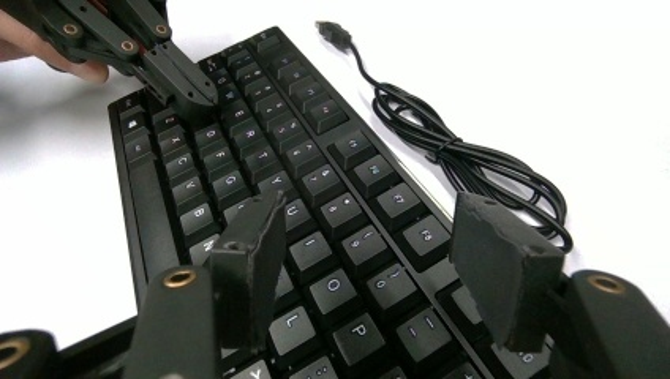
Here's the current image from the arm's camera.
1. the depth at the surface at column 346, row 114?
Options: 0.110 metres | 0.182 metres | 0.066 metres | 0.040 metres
0.182 metres
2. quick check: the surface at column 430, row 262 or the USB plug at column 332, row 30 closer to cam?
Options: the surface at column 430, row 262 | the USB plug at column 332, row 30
the surface at column 430, row 262
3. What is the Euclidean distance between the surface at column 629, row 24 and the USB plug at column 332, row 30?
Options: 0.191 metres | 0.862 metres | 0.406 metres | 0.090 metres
0.191 metres
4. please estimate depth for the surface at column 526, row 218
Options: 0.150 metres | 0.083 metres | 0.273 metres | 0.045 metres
0.150 metres
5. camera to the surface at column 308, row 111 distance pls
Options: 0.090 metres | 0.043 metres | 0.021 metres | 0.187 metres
0.187 metres
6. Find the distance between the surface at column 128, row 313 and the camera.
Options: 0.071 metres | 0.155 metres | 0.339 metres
0.155 metres
